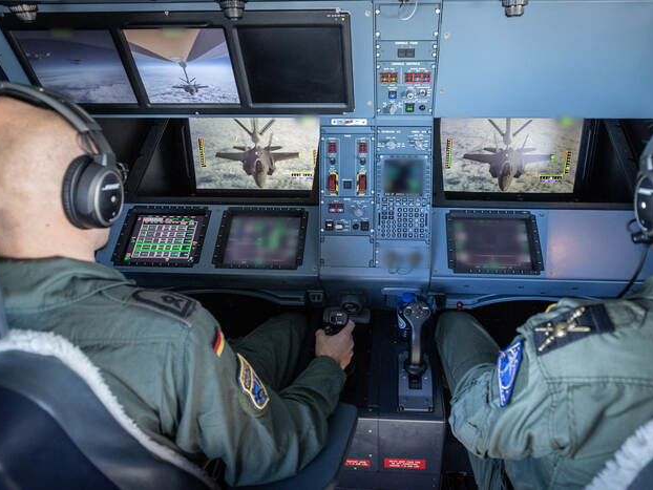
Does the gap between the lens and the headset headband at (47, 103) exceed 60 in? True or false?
false
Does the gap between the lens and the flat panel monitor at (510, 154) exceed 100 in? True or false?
false
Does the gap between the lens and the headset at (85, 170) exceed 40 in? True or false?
false
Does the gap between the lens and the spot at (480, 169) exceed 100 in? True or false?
false
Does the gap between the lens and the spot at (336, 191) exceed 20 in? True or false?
true
